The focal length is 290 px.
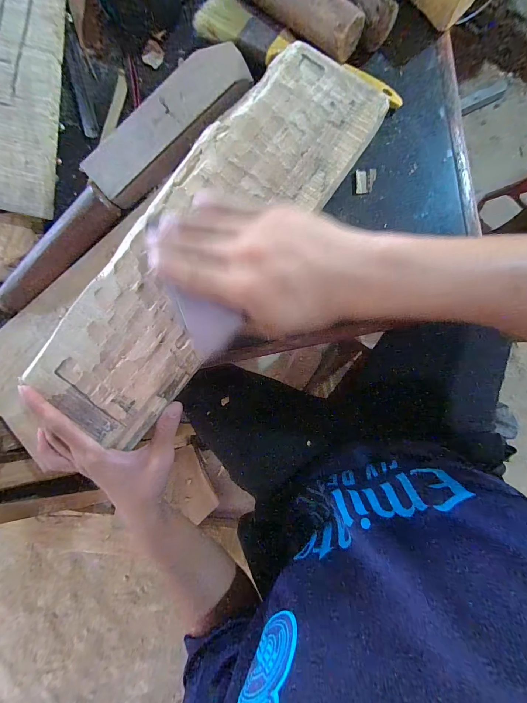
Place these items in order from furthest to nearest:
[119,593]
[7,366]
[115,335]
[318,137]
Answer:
[119,593] > [7,366] > [115,335] > [318,137]

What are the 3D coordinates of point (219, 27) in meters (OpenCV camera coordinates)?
(-0.036, -0.259, 0.234)

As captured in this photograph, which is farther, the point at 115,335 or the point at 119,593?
the point at 119,593

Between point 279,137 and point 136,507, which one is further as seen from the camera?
point 136,507

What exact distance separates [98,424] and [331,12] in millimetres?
382

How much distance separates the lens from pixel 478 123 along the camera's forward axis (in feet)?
2.89

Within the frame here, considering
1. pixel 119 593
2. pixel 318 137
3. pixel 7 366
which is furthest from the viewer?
pixel 119 593

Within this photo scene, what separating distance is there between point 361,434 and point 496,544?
29.1 cm

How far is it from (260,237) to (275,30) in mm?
200

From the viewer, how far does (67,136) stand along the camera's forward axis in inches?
10.79

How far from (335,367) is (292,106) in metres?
0.39

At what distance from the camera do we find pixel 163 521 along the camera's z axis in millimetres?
295

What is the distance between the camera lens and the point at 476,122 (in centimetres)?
88.0

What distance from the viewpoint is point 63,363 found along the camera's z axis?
0.26m

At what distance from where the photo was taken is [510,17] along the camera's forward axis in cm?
78.3

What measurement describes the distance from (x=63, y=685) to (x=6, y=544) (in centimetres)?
57.7

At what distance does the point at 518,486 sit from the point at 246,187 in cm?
120.2

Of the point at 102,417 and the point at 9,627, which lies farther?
the point at 9,627

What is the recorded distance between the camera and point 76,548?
107.4 centimetres

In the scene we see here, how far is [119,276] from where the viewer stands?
0.25m

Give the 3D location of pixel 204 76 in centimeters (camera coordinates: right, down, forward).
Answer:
(-4.7, -22.1, 23.5)

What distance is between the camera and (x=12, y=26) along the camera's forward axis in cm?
23.5

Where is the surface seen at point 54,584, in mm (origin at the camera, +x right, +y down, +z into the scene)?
(-777, 863, 1086)
